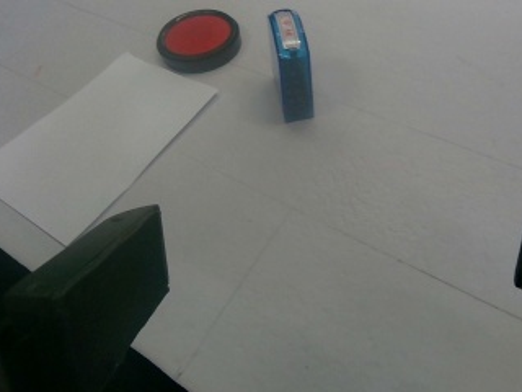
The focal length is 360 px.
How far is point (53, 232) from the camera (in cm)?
21.5
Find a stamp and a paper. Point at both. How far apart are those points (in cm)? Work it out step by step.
Stamp: at (291, 66), depth ≈ 21.3 cm
Paper: at (97, 142), depth ≈ 25.1 cm
Difference in the image plane ≈ 14.6 cm
Depth difference = 25.1 − 21.3 = 3.8 cm
Straight-line distance = √(difference in the image plane² + depth difference²) = √(14.6² + 3.8²) = 15.1 cm
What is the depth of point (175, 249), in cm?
20.6
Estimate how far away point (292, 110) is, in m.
0.24
